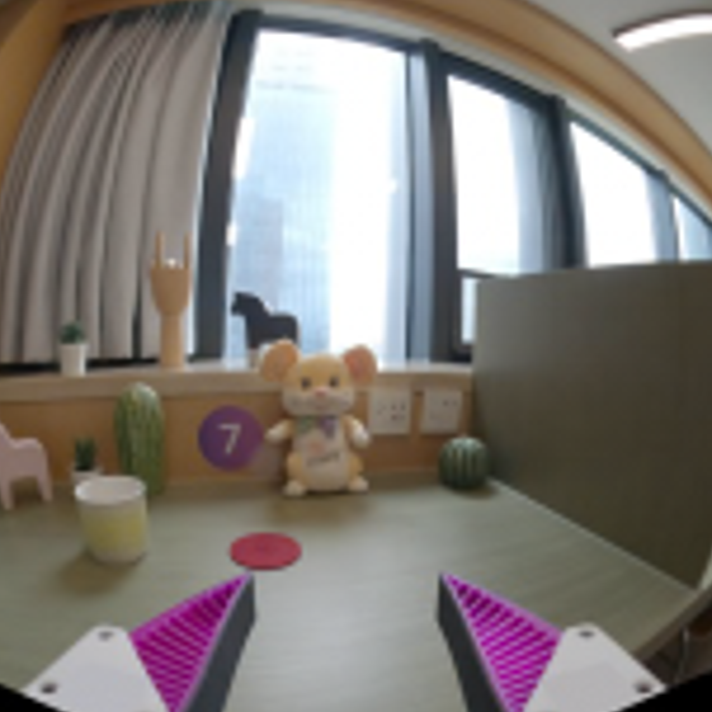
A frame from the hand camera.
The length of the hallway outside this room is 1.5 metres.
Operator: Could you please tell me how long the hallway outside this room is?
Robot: The hallway outside this room is 1.5 metres long.
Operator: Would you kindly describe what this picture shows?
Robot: A gripper with two magenta-ribbed fingers faces a grey-green desk holding a plush mouse, a cup, a red disc and cactus-like decorations, with curtains and tall windows behind.
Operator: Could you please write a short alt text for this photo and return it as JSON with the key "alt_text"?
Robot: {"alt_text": "A plush mouse and small decorations on a desk by tall windows, seen from above a pair of gripper fingers"}
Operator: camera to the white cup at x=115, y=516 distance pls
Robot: 376 mm
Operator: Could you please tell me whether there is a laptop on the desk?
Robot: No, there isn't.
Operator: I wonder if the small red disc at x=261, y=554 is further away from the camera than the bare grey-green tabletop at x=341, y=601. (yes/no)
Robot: yes
